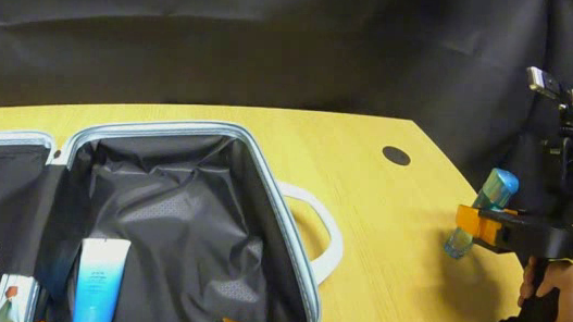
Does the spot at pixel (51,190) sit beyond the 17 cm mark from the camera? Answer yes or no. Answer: Yes
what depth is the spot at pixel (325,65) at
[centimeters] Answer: Around 58.8 cm
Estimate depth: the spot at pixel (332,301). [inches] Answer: Around 12.8 in
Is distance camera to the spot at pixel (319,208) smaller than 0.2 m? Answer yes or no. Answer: No
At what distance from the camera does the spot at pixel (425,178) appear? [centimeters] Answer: Around 56.2 cm
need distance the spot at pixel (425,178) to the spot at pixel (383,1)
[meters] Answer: Around 0.333 m
